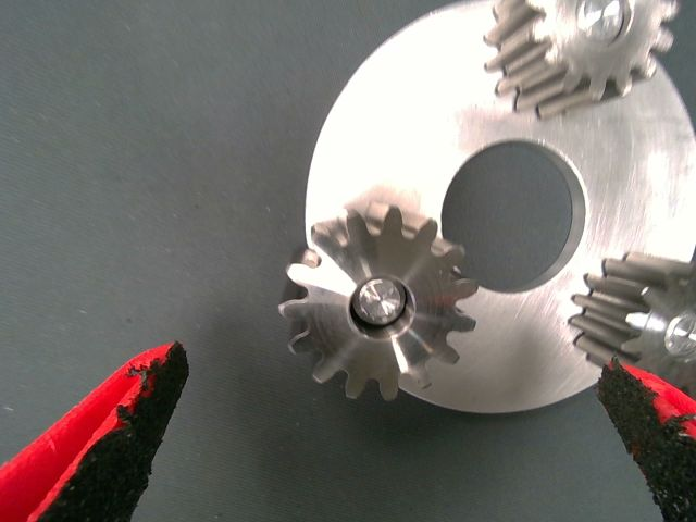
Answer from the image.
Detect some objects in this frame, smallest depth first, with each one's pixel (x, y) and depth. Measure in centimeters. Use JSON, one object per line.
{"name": "metal gear", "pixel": [382, 288], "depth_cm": 10.7}
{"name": "metal gear", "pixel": [558, 56], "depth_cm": 10.7}
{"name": "metal gear", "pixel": [642, 312], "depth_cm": 12.4}
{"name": "round metal plate", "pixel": [425, 102], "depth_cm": 13.0}

